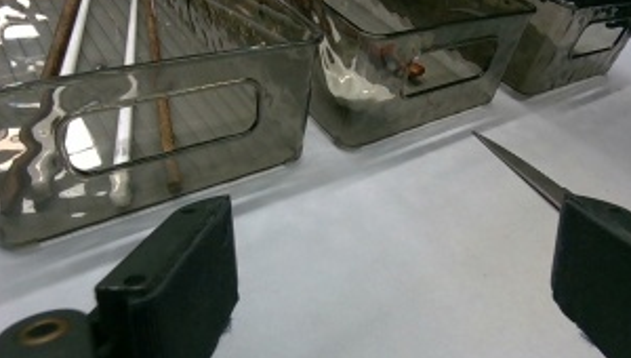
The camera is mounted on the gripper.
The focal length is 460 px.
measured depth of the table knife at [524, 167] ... 29.3 cm
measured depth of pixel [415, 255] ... 22.7 cm
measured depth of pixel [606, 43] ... 37.8 cm
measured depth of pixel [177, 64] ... 18.6 cm
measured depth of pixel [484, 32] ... 27.9 cm
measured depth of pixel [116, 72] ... 17.5 cm
